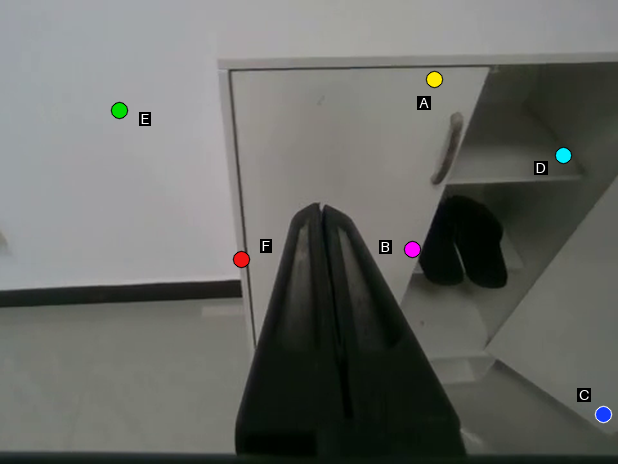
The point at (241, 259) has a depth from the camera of 53.2 cm.
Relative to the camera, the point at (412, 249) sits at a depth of 57.7 cm.
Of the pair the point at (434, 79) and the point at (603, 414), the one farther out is the point at (603, 414).
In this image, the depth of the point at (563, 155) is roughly 63.5 cm.
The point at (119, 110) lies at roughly 67.3 cm from the camera.
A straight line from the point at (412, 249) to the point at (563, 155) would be 27.4 cm long.
